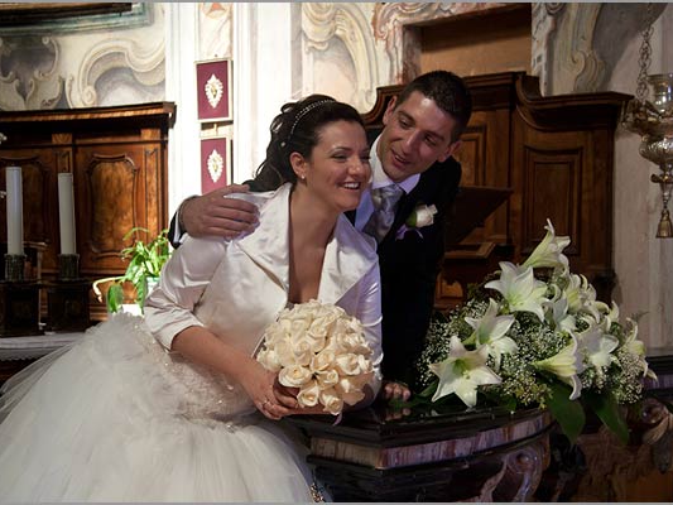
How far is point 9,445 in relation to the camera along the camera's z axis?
235 centimetres

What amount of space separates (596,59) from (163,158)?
178 inches

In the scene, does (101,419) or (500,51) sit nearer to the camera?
(101,419)

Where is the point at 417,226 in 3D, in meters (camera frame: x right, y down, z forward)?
(0.22, -0.07, 2.47)

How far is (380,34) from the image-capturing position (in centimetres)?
790

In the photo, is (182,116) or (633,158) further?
(182,116)

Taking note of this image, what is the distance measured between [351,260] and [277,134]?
1.17 ft

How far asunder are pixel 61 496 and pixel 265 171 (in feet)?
2.95

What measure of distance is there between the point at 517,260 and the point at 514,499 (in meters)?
4.14

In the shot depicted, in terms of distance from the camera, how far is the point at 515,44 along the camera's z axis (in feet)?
23.7

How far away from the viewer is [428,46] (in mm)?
7790

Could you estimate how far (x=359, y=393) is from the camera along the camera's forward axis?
73.4 inches

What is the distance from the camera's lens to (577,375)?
2.34 m

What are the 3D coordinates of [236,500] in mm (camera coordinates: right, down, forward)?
(-214, 532, 1987)

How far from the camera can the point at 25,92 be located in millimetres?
9829

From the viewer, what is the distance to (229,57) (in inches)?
344

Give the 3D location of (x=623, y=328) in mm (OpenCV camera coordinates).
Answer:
(817, 218, 2623)

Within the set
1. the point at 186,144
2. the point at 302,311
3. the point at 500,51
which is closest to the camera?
the point at 302,311

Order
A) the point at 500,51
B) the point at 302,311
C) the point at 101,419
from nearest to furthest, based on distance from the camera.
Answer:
the point at 302,311
the point at 101,419
the point at 500,51

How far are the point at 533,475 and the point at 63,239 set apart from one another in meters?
2.15

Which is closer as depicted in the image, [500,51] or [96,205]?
[500,51]

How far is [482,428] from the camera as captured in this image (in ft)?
6.71

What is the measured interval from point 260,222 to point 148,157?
23.5 ft
